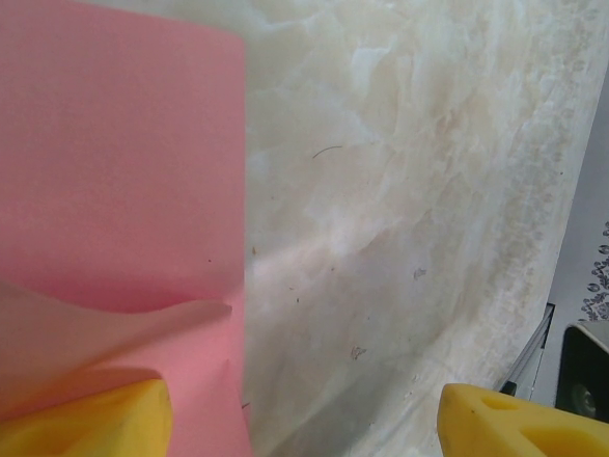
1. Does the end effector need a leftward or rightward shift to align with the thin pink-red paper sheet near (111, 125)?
left
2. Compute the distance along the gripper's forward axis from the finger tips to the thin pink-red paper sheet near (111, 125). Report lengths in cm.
0.6
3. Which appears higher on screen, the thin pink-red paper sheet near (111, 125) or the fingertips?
the thin pink-red paper sheet near (111, 125)
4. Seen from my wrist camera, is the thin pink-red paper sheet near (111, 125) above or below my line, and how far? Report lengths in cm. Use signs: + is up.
6.1
